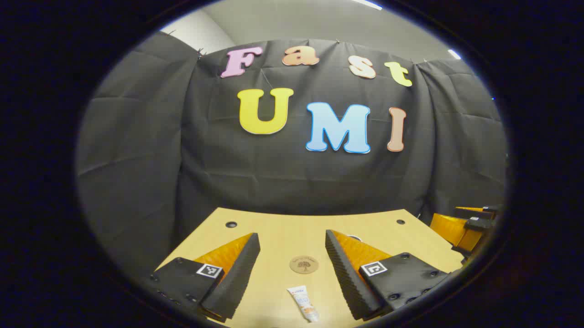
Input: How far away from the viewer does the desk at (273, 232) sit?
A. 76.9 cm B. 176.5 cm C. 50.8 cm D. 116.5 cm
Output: C
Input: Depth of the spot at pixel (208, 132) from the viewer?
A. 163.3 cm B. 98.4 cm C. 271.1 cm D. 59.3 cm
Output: B
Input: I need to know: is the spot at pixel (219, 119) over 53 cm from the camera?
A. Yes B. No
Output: A
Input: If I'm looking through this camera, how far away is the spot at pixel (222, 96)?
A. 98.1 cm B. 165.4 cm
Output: A
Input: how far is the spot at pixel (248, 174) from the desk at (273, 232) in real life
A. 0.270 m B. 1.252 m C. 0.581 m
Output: C
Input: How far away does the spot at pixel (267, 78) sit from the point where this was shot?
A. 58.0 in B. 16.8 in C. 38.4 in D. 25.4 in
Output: C
